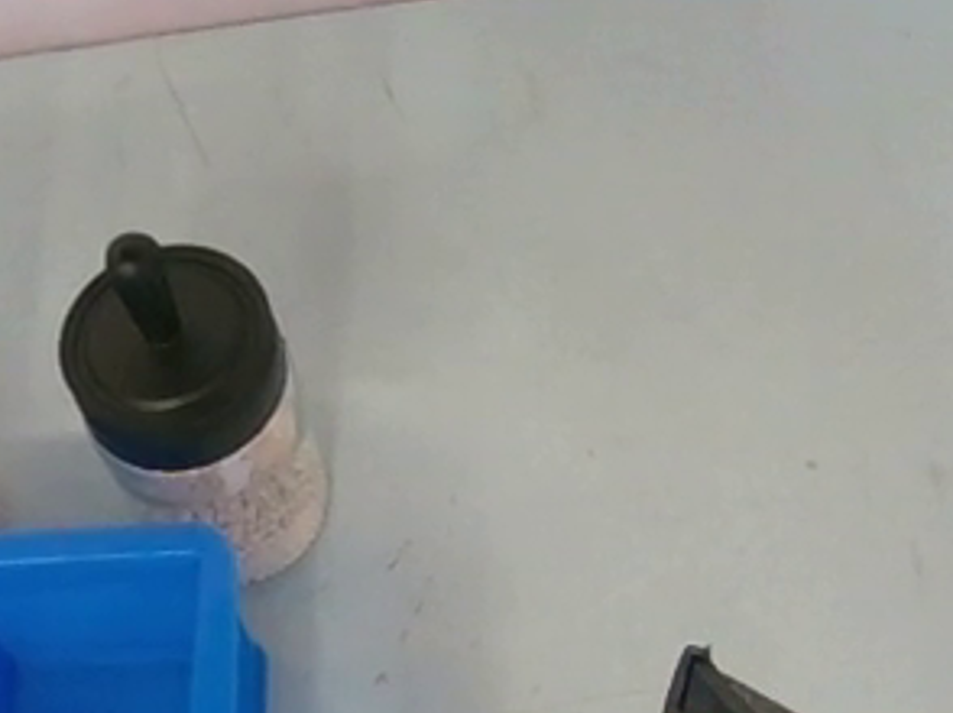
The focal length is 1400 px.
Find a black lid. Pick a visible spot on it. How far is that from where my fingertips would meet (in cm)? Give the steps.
Where the fingertips would meet: pixel (262, 707), depth: about 14.9 cm
Black lid: pixel (176, 345), depth: about 38.2 cm
Ahead = object depth - fingertip depth = 38.2 - 14.9 = 23.3 cm
Right of the fingertips: about -2.6 cm
Down from the fingertips: about -7.2 cm
Straight-line distance = sqrt(ahead^2 + right^2 + down^2) = sqrt(23.3^2 + (-2.6)^2 + (-7.2)^2) = 24.5 cm
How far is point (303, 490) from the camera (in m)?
0.45
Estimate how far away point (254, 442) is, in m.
0.40
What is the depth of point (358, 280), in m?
0.52
